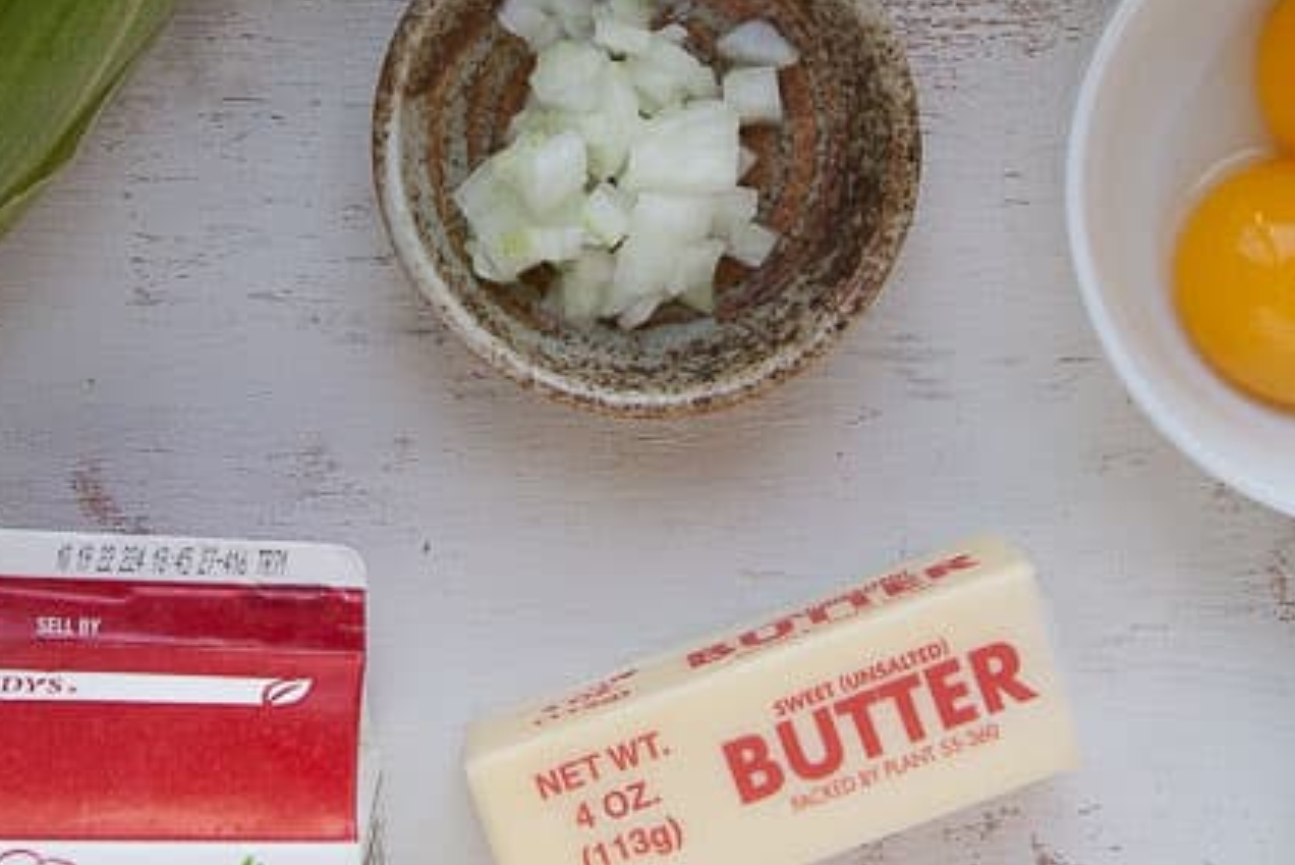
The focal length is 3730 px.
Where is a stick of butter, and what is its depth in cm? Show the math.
Location: (768, 750)
Endpoints: (499, 851), (1049, 640)
Span in the image = sqrt((1049 - 499)^2 + (851 - 640)^2) = 589 px
True span ≈ 8.3 cm
Distance = focal length * true span / span in the image = 3730 * 8.3 / 589 = 52.6 cm
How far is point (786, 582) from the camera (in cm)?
55.6
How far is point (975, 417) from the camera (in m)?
0.558
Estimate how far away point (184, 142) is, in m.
0.553
